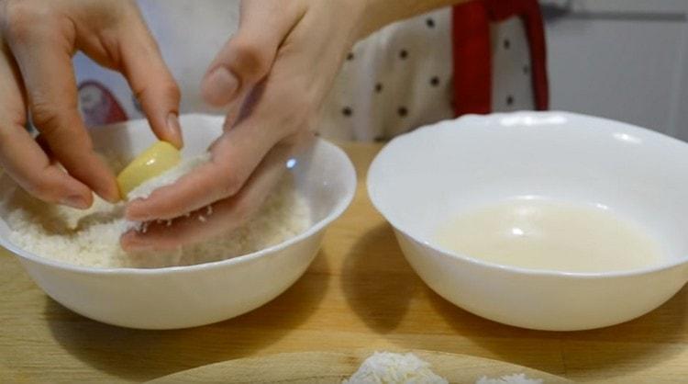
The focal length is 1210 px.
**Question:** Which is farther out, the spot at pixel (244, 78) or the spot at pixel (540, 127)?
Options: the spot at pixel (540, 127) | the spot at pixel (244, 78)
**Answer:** the spot at pixel (540, 127)

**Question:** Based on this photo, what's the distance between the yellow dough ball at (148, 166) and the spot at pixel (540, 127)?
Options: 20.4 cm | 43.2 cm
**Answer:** 20.4 cm

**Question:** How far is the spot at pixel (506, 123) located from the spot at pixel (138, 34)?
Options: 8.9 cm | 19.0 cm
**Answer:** 19.0 cm

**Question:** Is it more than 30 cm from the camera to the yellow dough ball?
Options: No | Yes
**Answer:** Yes

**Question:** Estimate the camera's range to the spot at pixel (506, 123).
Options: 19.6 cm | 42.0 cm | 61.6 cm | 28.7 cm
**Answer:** 61.6 cm

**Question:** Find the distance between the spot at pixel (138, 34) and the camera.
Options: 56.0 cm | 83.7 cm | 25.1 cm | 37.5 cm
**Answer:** 56.0 cm

